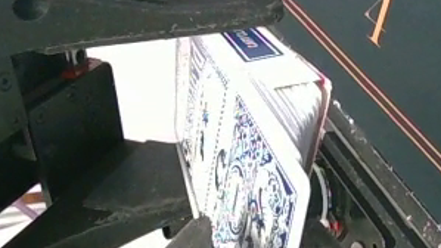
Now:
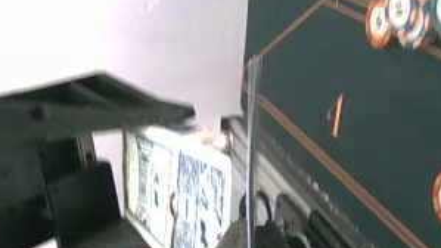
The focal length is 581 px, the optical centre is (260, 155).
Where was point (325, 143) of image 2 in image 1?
[357, 54]
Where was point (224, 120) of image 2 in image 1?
hidden
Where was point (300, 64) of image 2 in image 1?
out of view
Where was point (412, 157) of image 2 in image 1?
out of view
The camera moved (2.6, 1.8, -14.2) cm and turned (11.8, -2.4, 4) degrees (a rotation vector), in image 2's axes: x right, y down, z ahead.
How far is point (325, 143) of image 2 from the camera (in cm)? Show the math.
In image 1: (357, 54)
Lens distortion: small
Without the rotation = (357, 54) rotated by (-11.8, 2.4, -4) degrees = (377, 167)
Disparity in x = 377 - 325 = 52 px
Pixels from centre = 377 - 260 = 117 px
Depth = (focal length * move right - pixels from centre * move ahead) / disparity = (581 * 2.6 - 117 * (-14.2)) / 52 = (1510.6 - (-1661.4)) / 52 = 3172 / 52 = 61.0 cm
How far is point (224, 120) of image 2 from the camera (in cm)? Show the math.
In image 1: hidden, so can't triangulate
Depth by eye ~ 88.1 cm
